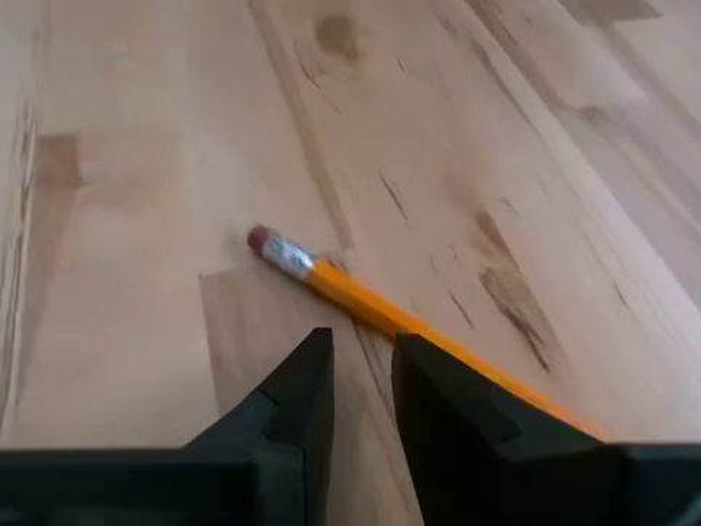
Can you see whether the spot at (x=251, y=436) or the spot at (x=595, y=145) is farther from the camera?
spot at (x=595, y=145)
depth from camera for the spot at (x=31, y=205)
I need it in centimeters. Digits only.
12.7
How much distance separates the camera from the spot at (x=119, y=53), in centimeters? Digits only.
16.8
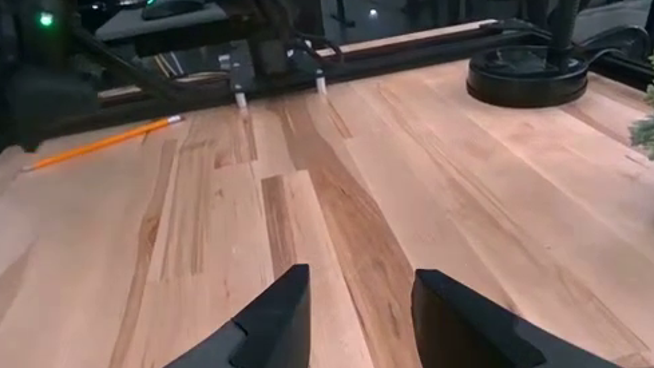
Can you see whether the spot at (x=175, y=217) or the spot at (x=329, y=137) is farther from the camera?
spot at (x=329, y=137)
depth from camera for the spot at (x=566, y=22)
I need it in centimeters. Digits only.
47.2
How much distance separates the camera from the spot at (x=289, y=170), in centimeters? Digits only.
40.6
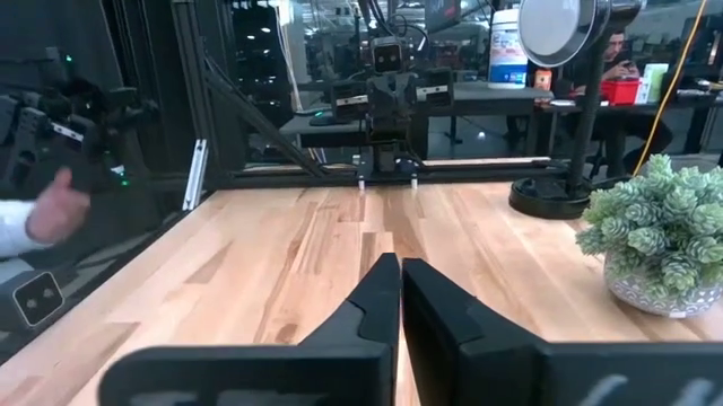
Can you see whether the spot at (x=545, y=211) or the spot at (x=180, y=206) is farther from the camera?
spot at (x=180, y=206)
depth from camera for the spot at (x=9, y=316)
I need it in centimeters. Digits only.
33.4
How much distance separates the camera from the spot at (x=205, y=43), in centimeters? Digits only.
67.7
